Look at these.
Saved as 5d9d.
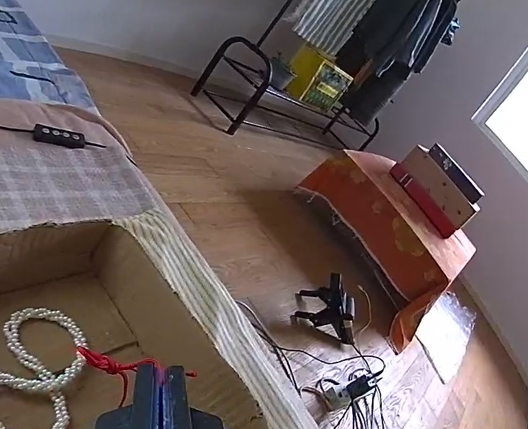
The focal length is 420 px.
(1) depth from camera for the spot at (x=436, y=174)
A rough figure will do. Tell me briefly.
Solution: Roughly 1.8 meters.
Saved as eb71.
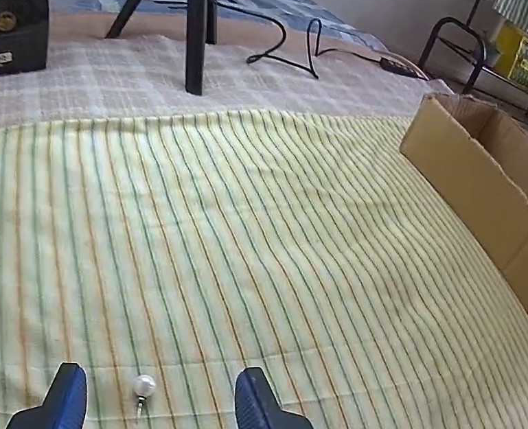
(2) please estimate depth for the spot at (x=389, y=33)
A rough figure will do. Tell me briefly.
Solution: Roughly 2.1 meters.
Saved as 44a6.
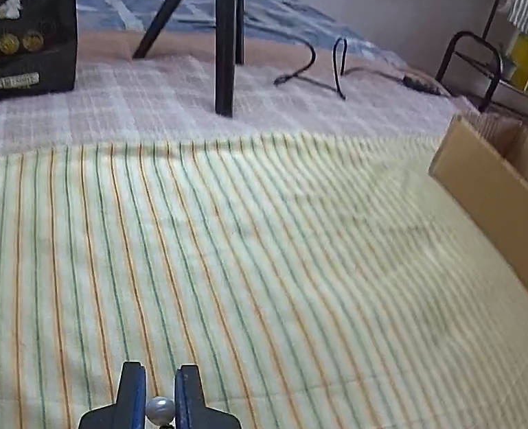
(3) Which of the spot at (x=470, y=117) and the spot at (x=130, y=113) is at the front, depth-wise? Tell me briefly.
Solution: The spot at (x=130, y=113), by the look of it.
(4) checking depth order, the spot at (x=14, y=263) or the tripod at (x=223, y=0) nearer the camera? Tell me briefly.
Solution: the spot at (x=14, y=263)
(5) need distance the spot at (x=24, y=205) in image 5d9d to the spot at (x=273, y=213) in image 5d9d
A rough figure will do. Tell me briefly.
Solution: My estimate is 1.2 meters.
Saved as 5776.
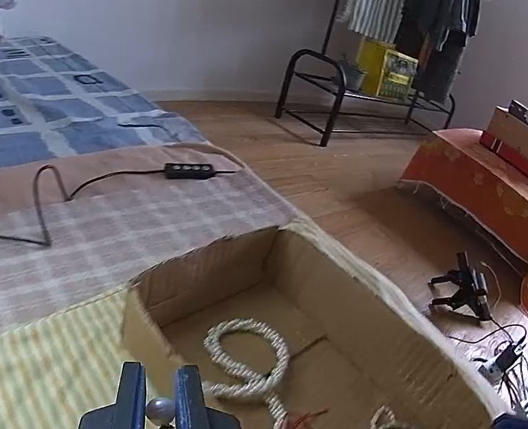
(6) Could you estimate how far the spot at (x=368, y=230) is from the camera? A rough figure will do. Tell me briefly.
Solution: I'd say 1.3 meters.
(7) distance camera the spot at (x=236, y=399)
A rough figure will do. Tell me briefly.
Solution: Around 0.3 meters.
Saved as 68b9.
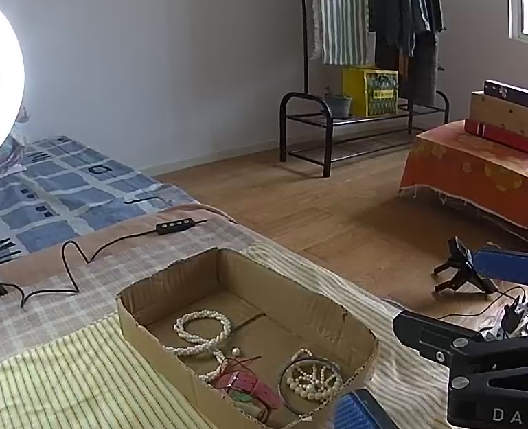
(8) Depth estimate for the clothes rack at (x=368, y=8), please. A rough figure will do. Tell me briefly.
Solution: 2.2 meters from the camera.
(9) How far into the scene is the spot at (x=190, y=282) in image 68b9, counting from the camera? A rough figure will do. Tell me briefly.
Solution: Depth: 0.5 meters.
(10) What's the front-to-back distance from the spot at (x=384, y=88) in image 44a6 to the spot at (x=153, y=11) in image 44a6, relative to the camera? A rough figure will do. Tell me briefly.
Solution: That's about 0.1 meters.
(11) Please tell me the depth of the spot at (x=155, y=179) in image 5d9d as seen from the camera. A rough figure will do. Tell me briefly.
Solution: The spot at (x=155, y=179) in image 5d9d sits about 1.2 meters away.
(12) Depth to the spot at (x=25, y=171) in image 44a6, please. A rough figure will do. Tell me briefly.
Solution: It's 0.2 meters away.
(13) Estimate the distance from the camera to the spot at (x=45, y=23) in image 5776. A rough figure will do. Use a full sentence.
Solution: The camera is 1.3 meters from the spot at (x=45, y=23) in image 5776.
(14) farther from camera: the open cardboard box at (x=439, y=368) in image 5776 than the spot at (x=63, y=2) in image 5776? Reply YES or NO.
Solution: NO
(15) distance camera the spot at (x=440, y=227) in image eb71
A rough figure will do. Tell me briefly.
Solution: I'd say 0.3 meters.
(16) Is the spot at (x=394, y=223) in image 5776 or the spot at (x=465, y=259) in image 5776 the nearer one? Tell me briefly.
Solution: It's the spot at (x=465, y=259) in image 5776.
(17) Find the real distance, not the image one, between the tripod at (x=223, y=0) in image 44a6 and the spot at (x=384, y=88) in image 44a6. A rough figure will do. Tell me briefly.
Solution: Looks like 0.3 meters.
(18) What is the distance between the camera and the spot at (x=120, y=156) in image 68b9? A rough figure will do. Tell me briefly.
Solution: Looks like 1.9 meters.
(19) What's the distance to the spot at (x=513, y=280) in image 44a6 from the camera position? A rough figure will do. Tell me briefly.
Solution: Approximately 0.3 meters.
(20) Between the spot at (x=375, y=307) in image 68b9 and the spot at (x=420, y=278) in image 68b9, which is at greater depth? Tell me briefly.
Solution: the spot at (x=420, y=278) in image 68b9
